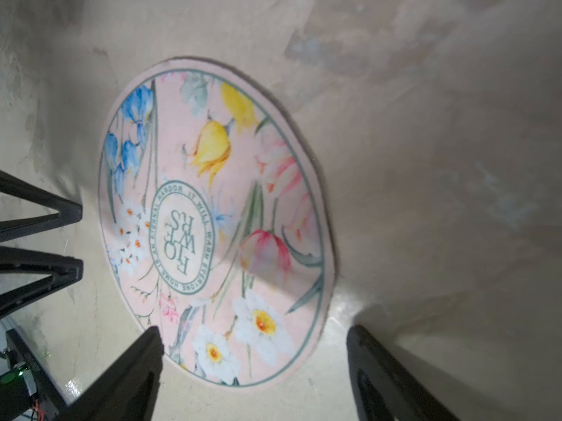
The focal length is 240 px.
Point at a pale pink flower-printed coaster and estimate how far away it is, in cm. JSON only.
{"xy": [215, 231], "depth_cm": 12.9}
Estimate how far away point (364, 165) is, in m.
0.09
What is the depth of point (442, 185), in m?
0.07
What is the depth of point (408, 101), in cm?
7.6
